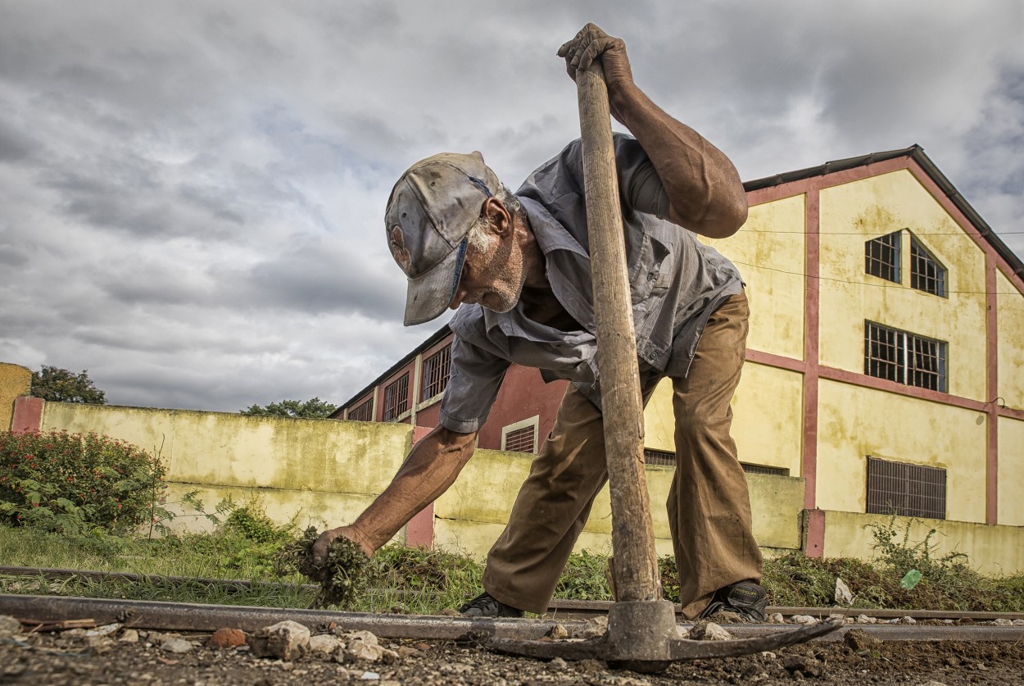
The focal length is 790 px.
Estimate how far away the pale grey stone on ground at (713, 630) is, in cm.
229.1
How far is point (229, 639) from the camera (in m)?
1.932
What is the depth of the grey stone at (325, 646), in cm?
194.1
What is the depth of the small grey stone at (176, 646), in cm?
184.0
